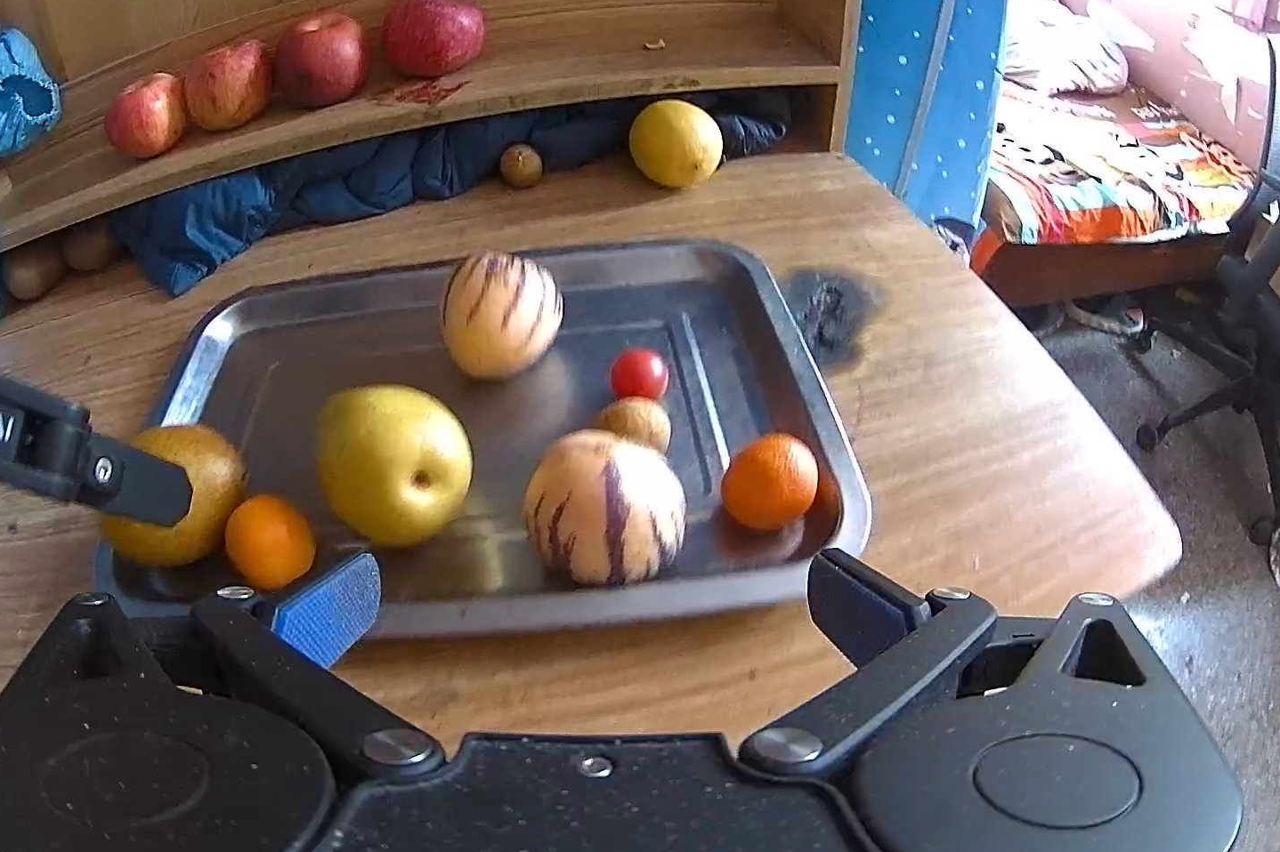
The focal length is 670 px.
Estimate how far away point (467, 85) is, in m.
0.396
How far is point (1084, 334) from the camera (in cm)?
138.5
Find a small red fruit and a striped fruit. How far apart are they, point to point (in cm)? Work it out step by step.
Small red fruit: at (637, 373), depth: about 27.4 cm
Striped fruit: at (603, 502), depth: about 19.8 cm
Offset in the image plane: about 4.4 cm
Depth offset = 27.4 - 19.8 = 7.6 cm
Straight-line distance = sqrt(offset in the image plane^2 + depth offset^2) = sqrt(4.4^2 + 7.6^2) = 8.8 cm
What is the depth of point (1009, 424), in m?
0.261
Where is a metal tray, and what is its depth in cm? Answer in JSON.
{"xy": [271, 353], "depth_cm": 32.1}
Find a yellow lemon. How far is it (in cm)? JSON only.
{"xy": [676, 144], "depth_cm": 38.6}
